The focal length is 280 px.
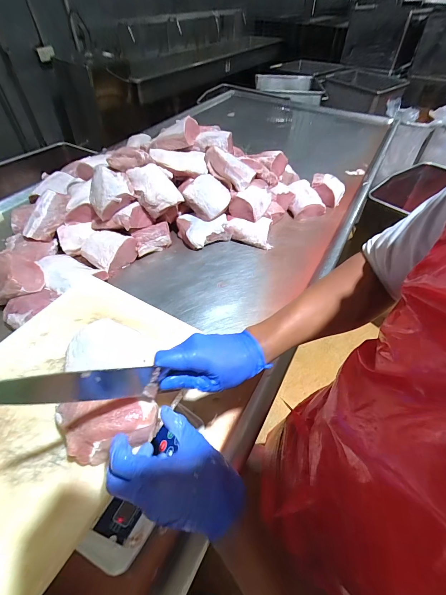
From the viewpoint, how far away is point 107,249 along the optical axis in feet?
2.614

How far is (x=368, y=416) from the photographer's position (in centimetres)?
22.5

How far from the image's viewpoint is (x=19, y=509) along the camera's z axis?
1.049ft

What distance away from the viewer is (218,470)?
29.5 centimetres

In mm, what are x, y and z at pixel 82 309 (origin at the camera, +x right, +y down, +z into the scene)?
(-253, 22, 509)

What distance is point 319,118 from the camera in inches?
78.29

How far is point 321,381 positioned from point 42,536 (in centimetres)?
142.1

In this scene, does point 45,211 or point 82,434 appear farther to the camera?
point 45,211

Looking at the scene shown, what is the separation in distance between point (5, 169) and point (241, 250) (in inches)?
76.48

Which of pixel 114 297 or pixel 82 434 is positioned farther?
pixel 114 297

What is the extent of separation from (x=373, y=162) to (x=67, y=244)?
4.426ft

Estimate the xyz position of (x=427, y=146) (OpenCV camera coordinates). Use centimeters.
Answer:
(130.3, -96.5, 180.6)

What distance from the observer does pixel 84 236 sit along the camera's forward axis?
0.863 meters

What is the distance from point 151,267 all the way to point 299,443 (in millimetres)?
644

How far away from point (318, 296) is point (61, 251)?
792 mm

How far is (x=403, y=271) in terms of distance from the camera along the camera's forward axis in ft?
1.037

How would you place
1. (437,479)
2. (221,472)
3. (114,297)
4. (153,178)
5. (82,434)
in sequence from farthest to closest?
(153,178) > (114,297) > (82,434) > (221,472) > (437,479)

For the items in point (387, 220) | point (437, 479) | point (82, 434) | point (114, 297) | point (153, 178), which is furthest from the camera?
point (387, 220)

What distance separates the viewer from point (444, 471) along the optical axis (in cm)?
14.6

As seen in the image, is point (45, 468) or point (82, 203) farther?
point (82, 203)

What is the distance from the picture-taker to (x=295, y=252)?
0.907 meters

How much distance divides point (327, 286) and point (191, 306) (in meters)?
0.415

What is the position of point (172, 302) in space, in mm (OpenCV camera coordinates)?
(-133, 13, 748)
